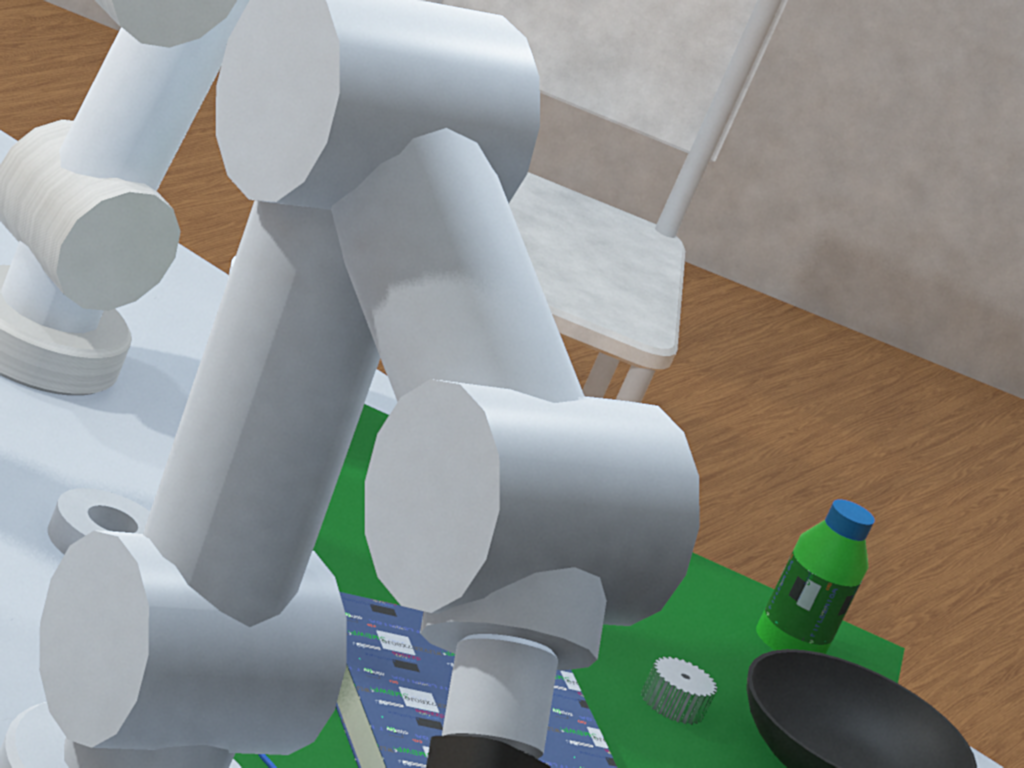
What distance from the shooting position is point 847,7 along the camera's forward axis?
5785 mm

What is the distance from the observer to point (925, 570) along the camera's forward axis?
521.8cm

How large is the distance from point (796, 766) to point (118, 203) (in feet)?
1.80

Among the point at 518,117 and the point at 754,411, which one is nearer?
the point at 518,117

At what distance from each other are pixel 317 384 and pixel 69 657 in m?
0.20

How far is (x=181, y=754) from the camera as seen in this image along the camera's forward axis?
189.3 cm

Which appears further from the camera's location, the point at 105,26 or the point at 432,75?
the point at 105,26

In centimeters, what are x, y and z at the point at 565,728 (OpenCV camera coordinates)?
(3.2, 20.3, 219.6)

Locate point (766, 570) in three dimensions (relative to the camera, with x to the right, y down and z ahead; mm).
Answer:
(342, 251, 5003)

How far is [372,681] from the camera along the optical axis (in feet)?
7.07

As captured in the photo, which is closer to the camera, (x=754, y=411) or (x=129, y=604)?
(x=129, y=604)

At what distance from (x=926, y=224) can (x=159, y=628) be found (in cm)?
417.1

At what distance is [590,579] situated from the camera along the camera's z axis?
68.27 inches

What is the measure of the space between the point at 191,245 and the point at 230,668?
3392 mm

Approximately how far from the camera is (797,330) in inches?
231.48

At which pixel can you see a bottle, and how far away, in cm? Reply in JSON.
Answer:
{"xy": [818, 581], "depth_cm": 244.3}

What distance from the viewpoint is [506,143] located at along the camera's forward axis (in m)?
1.80

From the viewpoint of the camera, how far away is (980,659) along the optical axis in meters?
5.02
